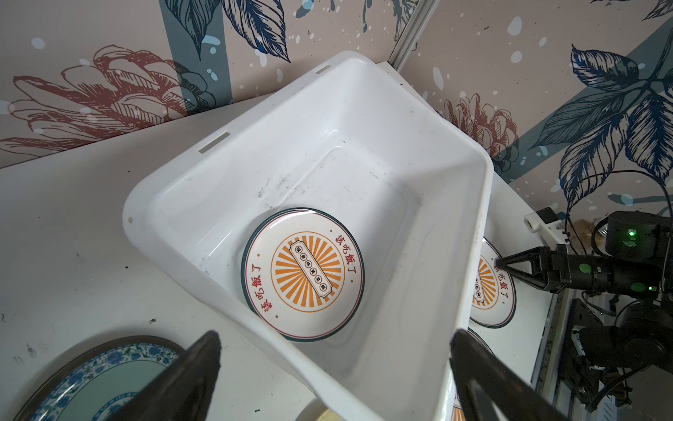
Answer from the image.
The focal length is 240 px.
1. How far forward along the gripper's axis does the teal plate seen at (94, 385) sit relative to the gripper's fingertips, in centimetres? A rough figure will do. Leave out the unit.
8
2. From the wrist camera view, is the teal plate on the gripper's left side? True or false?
true
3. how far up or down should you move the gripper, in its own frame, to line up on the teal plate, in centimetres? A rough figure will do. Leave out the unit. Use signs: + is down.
+17
